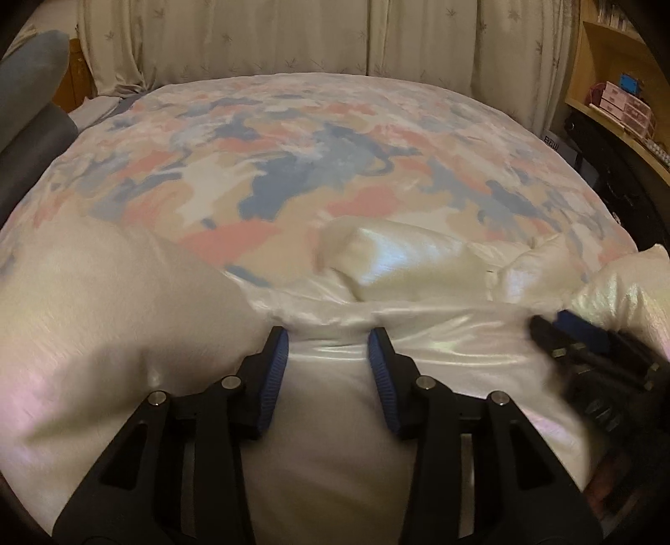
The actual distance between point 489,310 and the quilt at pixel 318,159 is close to 0.272 m.
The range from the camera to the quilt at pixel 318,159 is 0.321 m.
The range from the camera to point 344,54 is 0.916 m.
